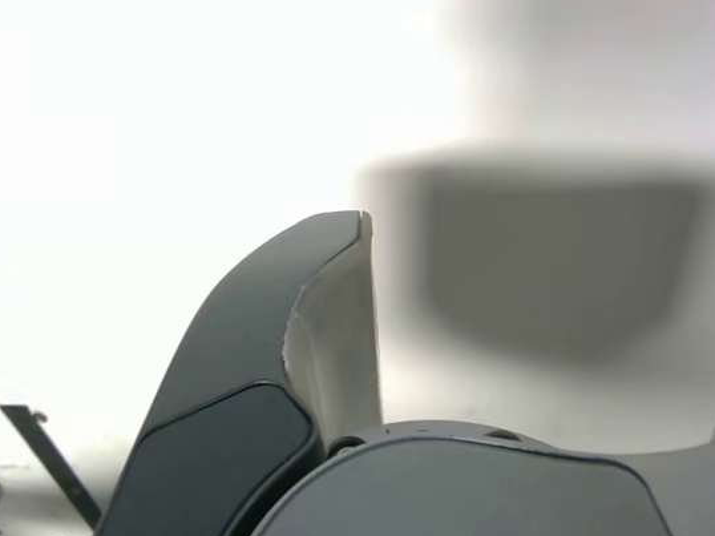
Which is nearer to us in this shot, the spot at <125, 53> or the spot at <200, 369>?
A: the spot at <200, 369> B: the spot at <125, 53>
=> A
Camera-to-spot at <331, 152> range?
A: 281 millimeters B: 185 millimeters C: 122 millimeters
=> B
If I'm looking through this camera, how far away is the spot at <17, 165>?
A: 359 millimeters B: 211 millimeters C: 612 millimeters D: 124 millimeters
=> B
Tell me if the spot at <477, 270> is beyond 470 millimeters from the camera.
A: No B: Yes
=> A
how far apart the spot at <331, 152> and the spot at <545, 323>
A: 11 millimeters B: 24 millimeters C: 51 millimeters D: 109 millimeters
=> D
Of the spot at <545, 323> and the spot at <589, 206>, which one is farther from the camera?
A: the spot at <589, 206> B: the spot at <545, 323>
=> B
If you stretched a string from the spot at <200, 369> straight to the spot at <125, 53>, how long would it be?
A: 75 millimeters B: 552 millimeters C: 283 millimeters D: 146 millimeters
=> D
